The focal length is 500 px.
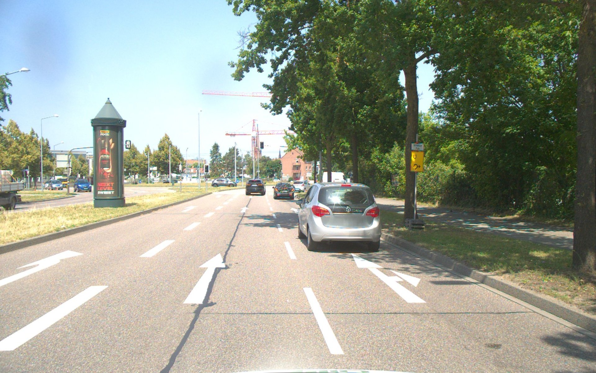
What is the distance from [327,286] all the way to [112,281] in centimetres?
334

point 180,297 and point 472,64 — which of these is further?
point 472,64

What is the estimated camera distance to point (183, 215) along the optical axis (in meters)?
22.8

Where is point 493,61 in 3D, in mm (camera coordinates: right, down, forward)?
(4552, -2788, 12005)

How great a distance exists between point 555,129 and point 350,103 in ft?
29.4

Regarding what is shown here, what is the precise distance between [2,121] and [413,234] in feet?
115

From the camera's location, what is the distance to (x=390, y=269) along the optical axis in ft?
30.3

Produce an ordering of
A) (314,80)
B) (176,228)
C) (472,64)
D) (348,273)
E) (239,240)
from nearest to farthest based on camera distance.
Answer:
1. (348,273)
2. (472,64)
3. (239,240)
4. (176,228)
5. (314,80)

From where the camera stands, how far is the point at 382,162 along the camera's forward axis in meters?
39.9

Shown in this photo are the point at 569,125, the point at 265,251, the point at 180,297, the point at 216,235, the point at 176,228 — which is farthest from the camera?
the point at 569,125

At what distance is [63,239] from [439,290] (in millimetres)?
10261

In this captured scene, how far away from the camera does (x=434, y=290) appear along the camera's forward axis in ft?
24.7

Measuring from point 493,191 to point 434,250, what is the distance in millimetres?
11999

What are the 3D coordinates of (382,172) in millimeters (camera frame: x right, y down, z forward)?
(6669, -828, 41825)

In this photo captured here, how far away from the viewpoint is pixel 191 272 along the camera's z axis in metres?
8.64

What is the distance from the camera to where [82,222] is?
1621 centimetres

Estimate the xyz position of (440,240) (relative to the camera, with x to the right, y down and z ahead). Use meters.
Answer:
(3.45, 1.36, 12.60)

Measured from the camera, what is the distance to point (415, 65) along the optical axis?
17183 mm

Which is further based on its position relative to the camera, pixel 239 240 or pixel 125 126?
pixel 125 126

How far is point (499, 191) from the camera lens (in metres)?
20.9

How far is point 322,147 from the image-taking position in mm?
38018

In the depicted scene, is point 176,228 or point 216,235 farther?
point 176,228

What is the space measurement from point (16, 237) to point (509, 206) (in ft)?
58.0
